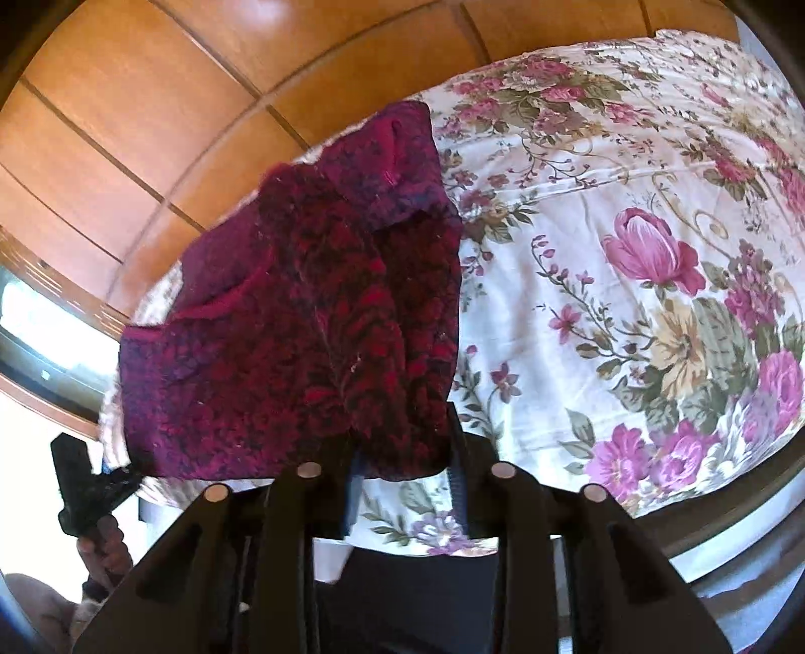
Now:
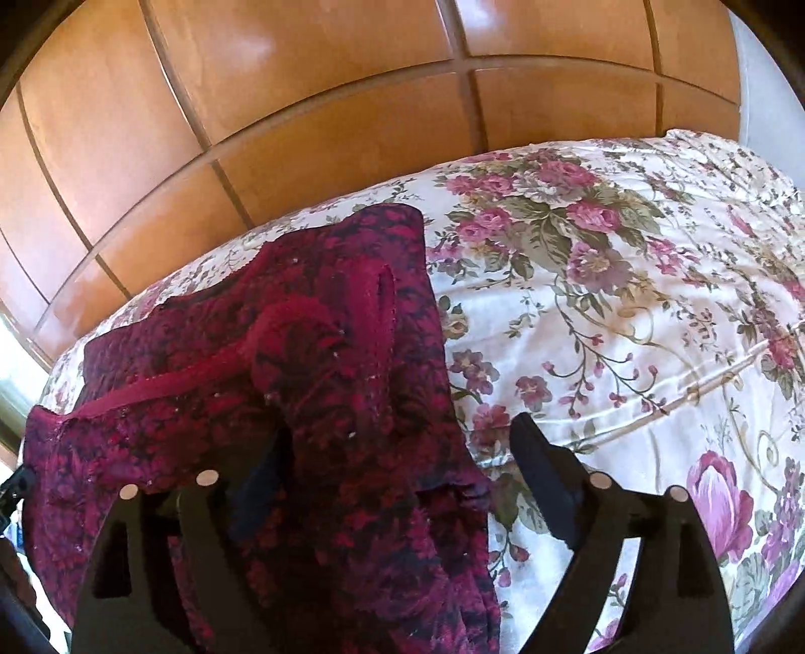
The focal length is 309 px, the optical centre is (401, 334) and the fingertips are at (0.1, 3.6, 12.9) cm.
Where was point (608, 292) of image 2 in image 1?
[561, 132]
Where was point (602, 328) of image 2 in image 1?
[550, 149]
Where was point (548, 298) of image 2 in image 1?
[516, 140]
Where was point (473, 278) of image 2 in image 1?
[467, 138]
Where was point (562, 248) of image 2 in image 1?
[532, 114]
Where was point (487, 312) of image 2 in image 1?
[474, 152]
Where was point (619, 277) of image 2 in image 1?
[573, 125]
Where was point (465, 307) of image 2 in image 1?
[460, 152]
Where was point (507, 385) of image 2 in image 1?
[482, 180]
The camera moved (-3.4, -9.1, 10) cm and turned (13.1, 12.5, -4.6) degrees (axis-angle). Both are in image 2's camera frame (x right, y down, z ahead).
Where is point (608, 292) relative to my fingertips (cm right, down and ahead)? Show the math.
Same point in image 1: (561, 132)
Lens distortion: too large to triangulate
Depth: about 17.3 cm
Right of the camera: about 14.0 cm
Down from the camera: about -2.9 cm
From the fingertips = (right, down, depth) - fingertips = (14.0, -2.9, 17.3) - (0.1, 3.6, 12.9) = (13.9, -6.5, 4.4) cm
Is that point where the fingertips would close? no
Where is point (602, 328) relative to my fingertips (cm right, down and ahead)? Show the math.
Same point in image 1: (550, 149)
Lens distortion: too large to triangulate
Depth: about 15.6 cm
Right of the camera: about 12.0 cm
Down from the camera: about -0.4 cm
From the fingertips = (right, down, depth) - fingertips = (12.0, -0.4, 15.6) - (0.1, 3.6, 12.9) = (11.9, -4.0, 2.7) cm
Is that point where the fingertips would close? no
